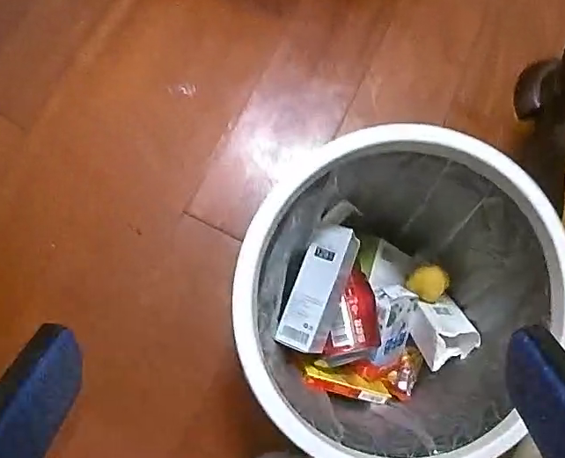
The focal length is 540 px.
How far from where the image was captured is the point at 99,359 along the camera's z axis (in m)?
0.59

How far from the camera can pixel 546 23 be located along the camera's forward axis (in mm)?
691

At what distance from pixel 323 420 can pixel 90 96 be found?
0.50m

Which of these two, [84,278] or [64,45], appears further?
[64,45]

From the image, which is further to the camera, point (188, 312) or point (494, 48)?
point (494, 48)

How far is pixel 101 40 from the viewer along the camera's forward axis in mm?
663

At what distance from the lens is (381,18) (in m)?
0.68

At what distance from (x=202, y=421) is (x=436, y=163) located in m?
0.39

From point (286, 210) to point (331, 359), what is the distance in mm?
170

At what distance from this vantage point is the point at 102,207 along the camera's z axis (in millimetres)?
624

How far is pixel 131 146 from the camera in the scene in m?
0.64

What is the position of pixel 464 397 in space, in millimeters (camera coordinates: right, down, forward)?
(151, 144, 420)

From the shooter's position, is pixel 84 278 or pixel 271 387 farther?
pixel 84 278

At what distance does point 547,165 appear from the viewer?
0.65 meters

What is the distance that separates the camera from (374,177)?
41.4 centimetres

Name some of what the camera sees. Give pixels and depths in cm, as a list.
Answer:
- red packet (354, 312): 46.4 cm
- white carton (318, 287): 44.0 cm
- orange wrapper (356, 384): 49.4 cm
- white round trash bin (277, 211): 34.7 cm
- yellow ball (427, 279): 50.0 cm

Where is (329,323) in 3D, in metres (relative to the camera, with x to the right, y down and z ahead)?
(0.040, 0.081, 0.455)

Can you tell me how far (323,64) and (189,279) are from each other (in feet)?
1.04
